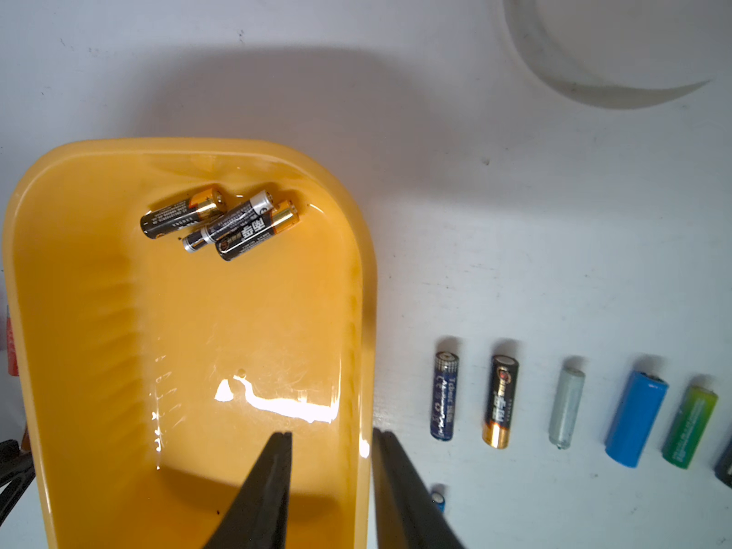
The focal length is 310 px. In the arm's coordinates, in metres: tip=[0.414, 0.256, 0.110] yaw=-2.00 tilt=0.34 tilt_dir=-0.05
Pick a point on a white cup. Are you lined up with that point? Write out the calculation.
White cup: pixel (601, 72)
Going straight down, the gripper lands at: (348, 338)
Offset right in the picture ≈ 0.121 m
Offset up in the picture ≈ 0.134 m
Picture right, in the arm's axes = (cos(yaw), sin(yaw)) = (cos(-2.00), sin(-2.00)) = (-0.416, -0.909)
Picture up, in the arm's axes = (-sin(yaw), cos(yaw)) = (0.909, -0.416)
Move = offset right · picture right + offset up · picture up = 0.121 · (-0.416, -0.909) + 0.134 · (0.909, -0.416) = (0.071, -0.166) m
Target = tip + move = (0.414, 0.256) + (0.071, -0.166) = (0.485, 0.090) m
Length of the move = √(0.071² + (-0.166)²) = 0.181 m
Lined up (within 0.02 m)? 0.181 ≥ 0.02, so no
